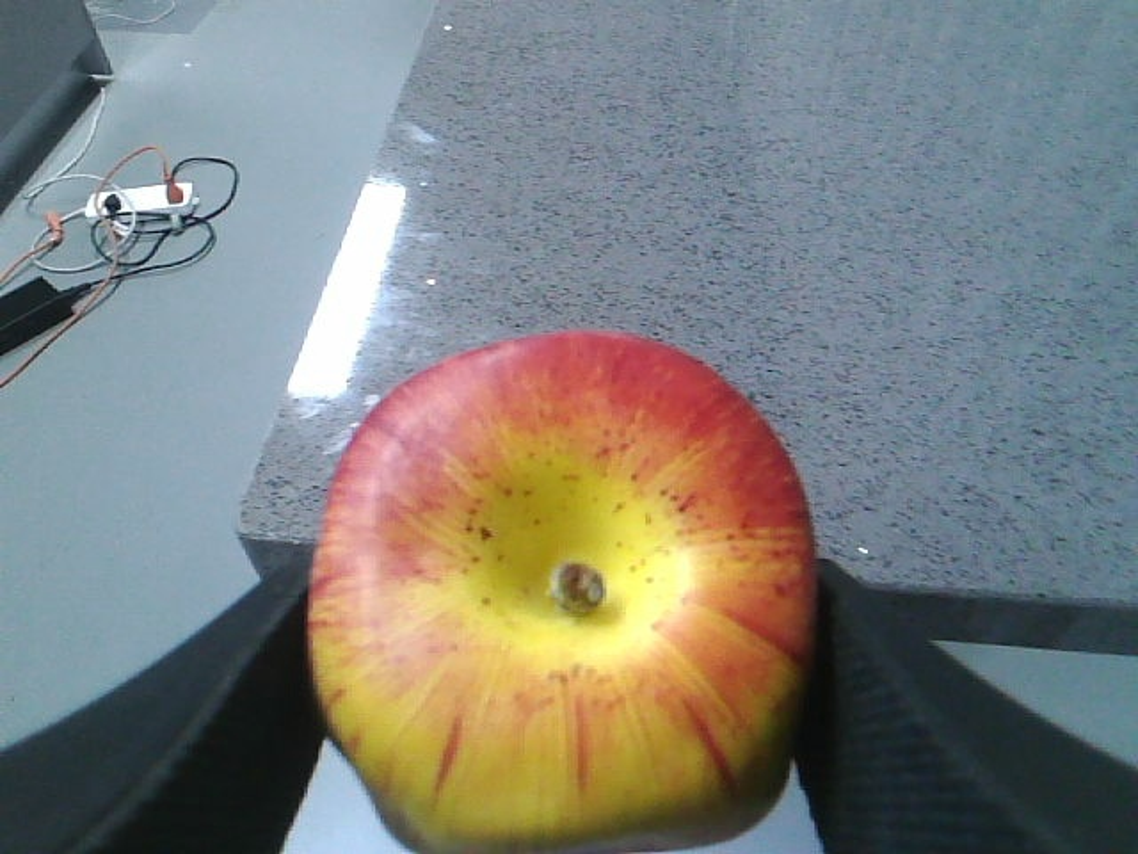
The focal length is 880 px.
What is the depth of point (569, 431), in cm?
10.5
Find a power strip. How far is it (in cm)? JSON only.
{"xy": [144, 200], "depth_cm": 187.9}
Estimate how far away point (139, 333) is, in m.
1.66
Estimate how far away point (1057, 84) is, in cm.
59.1
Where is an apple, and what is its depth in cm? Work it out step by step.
Position in the image: (562, 595)
Edge pixels: (312, 591), (815, 591)
Apparent size = 815 - 312 = 503 px
Real size ~ 5.7 cm
Distance from the camera = focal length * real size / apparent size = 880 * 5.7 / 503 = 10.0 cm
